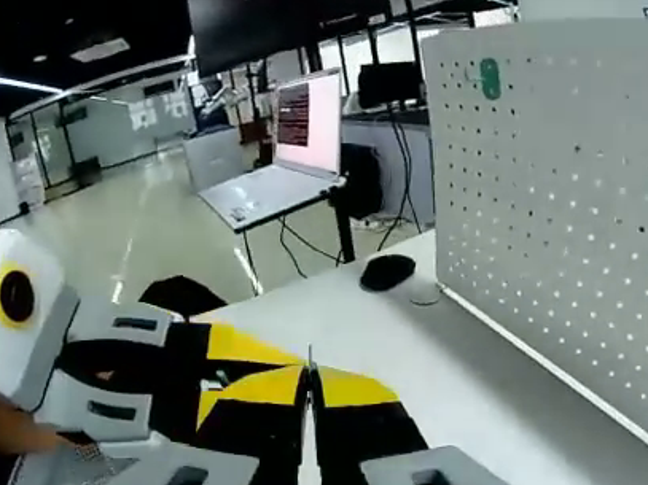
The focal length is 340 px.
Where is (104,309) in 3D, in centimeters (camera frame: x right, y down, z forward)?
(-11.5, 3.8, 14.8)

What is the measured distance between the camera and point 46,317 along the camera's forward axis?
115mm

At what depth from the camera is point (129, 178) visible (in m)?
5.014

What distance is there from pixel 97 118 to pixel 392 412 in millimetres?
6200

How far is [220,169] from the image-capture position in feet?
13.026

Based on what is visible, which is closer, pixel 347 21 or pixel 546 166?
pixel 546 166

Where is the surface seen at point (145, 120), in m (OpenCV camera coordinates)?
(-2.975, -2.002, 4.775)

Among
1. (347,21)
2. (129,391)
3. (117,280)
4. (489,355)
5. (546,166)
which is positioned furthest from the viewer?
(117,280)

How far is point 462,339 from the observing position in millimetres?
409

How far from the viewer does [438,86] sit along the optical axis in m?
0.369

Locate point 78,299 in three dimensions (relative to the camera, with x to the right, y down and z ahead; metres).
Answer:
(-0.130, 0.035, 0.144)

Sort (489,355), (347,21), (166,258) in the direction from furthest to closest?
(166,258), (347,21), (489,355)

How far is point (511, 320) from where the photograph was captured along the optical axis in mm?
375

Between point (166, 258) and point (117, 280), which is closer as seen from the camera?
point (117, 280)

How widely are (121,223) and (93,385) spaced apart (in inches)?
164.04

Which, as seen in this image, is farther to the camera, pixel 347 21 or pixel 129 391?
pixel 347 21

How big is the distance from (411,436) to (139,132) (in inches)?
234.50

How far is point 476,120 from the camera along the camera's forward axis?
13.14 inches

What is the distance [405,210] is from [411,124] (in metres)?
0.686

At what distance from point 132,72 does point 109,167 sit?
170.1 centimetres

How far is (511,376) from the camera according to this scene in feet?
1.094

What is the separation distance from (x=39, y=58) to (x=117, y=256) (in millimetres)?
3448

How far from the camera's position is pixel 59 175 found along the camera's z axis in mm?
4516
